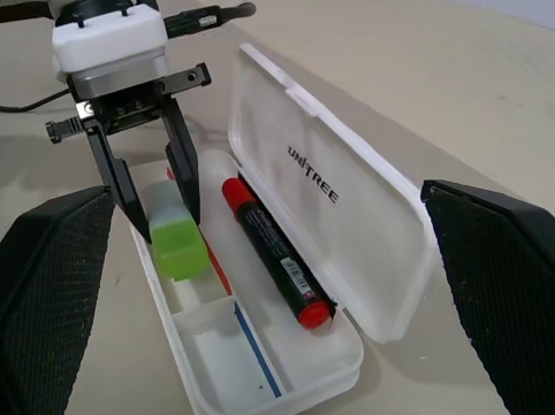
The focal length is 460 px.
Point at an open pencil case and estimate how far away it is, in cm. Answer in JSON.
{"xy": [250, 385], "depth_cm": 21.6}
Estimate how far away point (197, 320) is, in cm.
24.3
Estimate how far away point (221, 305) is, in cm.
24.4
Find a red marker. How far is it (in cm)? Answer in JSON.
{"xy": [271, 250], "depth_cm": 26.1}
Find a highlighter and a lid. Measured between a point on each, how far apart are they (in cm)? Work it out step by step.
Highlighter: pixel (177, 243), depth: about 25.8 cm
Lid: pixel (332, 179), depth: about 24.5 cm
Offset in the image plane: about 9.2 cm
Depth offset = 25.8 - 24.5 = 1.3 cm
Straight-line distance = sqrt(offset in the image plane^2 + depth offset^2) = sqrt(9.2^2 + 1.3^2) = 9.3 cm
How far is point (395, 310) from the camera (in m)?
0.221
